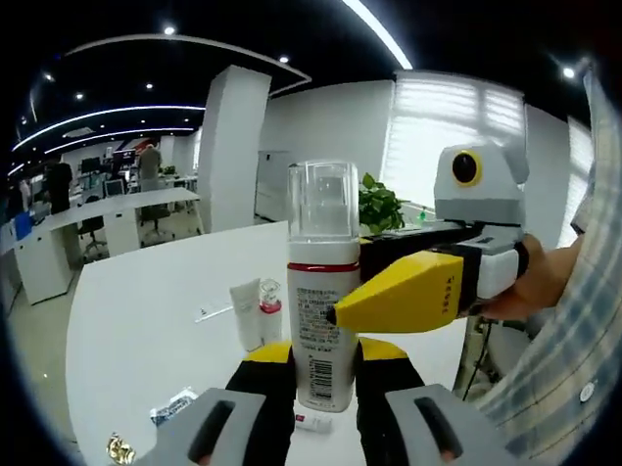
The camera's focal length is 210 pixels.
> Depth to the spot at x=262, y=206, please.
3.64 m.
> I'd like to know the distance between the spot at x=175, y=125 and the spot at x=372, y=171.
5.80 m.
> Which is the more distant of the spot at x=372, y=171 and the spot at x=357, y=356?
The spot at x=372, y=171.
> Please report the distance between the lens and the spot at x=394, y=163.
2.19 m.
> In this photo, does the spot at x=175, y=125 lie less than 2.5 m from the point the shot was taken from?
Nope.
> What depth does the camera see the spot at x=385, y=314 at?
0.06 m.
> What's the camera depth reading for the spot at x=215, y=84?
2.13 m.
